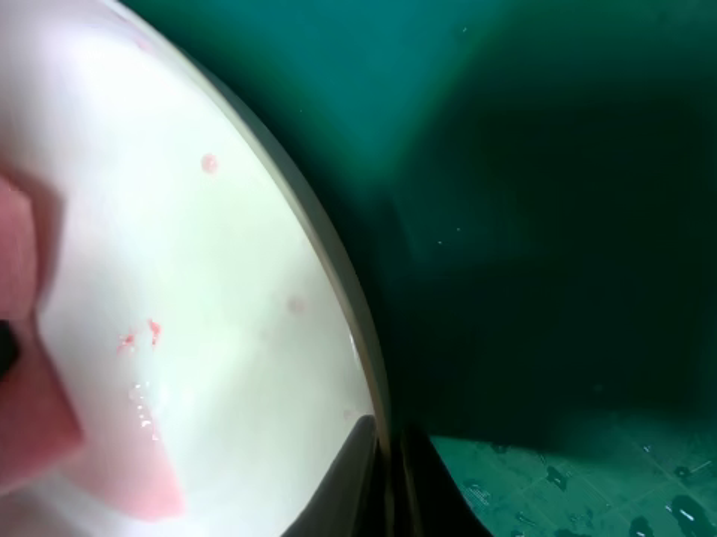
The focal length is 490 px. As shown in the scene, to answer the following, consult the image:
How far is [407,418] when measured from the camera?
100 millimetres

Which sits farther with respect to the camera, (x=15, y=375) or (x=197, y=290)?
(x=15, y=375)

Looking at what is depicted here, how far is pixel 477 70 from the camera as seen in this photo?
0.077 metres

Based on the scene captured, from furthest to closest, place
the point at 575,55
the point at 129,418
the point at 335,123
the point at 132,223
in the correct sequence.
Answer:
the point at 129,418, the point at 132,223, the point at 335,123, the point at 575,55

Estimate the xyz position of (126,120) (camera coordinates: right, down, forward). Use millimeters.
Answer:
(-48, -31, 104)

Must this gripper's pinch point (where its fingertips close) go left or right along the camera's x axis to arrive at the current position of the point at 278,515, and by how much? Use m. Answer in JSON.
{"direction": "left", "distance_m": 0.025}

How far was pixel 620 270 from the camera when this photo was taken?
0.075 metres

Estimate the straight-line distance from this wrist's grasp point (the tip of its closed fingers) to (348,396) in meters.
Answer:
0.012

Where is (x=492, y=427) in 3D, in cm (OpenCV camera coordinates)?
(2.6, 3.1, 9.3)

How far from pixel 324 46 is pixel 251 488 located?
101 mm

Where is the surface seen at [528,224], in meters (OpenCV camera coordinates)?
(0.029, -0.007, 0.080)

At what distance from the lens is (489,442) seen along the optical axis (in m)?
0.094

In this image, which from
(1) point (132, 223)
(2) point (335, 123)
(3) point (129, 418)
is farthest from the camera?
(3) point (129, 418)

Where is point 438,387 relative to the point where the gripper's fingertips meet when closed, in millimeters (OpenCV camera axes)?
(10, -11, 1)

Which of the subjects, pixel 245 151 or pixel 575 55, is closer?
pixel 575 55

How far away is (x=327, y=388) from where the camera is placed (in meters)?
0.101

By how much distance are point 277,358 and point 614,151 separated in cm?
7.5

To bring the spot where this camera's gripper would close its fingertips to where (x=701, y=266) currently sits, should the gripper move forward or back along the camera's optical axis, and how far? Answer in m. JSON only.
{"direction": "back", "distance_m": 0.025}

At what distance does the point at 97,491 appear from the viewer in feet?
0.481

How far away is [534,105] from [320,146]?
0.039m

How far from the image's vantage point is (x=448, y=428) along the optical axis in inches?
3.82

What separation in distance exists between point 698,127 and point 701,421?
0.154 feet

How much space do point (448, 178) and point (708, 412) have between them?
0.057 metres

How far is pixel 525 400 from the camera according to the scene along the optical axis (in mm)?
88

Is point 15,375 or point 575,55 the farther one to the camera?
point 15,375

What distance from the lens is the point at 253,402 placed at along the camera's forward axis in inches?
4.37
